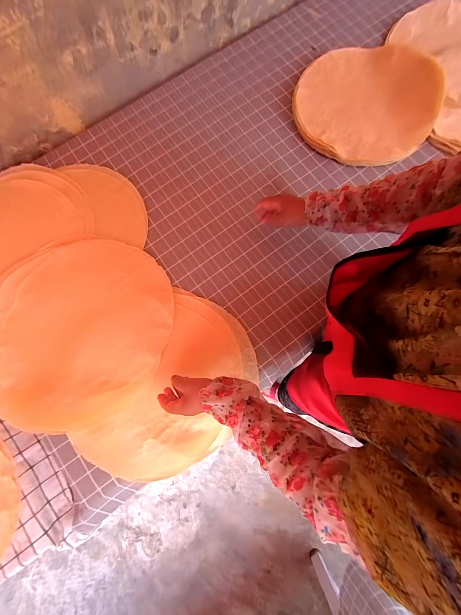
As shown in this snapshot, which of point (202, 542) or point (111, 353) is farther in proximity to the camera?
point (202, 542)

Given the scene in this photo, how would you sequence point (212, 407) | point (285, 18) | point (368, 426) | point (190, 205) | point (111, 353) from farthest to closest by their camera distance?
point (285, 18) > point (190, 205) > point (111, 353) > point (212, 407) > point (368, 426)

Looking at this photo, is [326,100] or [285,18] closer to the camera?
[326,100]

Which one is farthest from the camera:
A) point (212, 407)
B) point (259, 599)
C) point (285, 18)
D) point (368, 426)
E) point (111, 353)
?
point (259, 599)

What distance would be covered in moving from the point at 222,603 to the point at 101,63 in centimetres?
193.9

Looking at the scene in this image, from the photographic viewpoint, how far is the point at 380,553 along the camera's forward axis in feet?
0.670

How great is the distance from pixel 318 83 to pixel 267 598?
1.893 metres

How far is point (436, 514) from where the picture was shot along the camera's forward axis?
0.152m

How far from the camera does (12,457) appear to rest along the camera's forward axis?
1.725ft

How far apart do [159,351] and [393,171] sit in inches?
29.47

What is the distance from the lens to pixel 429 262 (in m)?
0.222

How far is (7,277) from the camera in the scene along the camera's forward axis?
560mm

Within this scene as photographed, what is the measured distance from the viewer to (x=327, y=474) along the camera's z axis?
302 mm

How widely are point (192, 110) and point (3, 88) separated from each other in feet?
1.414

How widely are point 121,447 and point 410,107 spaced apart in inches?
42.01

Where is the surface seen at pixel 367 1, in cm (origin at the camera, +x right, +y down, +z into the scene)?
(42.4, -94.7, 75.6)

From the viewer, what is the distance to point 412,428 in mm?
186

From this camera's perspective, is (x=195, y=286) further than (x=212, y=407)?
Yes

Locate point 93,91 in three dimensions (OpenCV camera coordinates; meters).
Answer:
(-0.364, -0.573, 0.648)

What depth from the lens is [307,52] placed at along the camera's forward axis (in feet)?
2.317

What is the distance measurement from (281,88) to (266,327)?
2.215 feet

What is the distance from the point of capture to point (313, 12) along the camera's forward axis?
0.738 m

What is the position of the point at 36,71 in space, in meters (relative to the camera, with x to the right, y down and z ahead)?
(-0.446, -0.541, 0.561)
